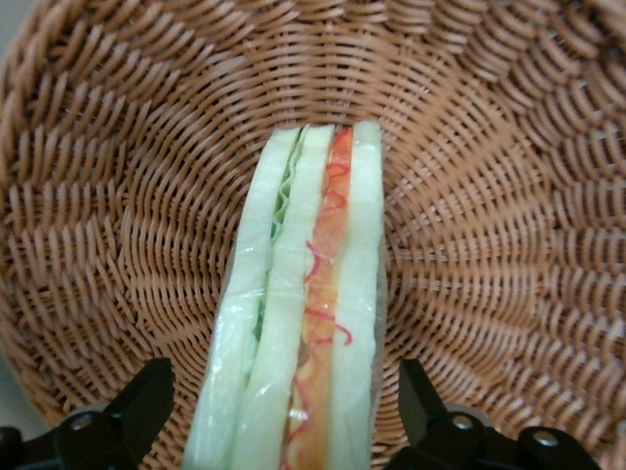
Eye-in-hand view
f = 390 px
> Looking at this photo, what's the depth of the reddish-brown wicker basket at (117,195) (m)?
0.197 metres
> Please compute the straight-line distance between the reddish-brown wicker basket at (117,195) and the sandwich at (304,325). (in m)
0.135 metres
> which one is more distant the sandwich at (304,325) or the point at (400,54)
the point at (400,54)
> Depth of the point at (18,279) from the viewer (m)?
0.174 metres
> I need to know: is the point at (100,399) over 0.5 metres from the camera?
nope
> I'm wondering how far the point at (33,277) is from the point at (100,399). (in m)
0.069 metres
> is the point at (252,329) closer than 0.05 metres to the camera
nope
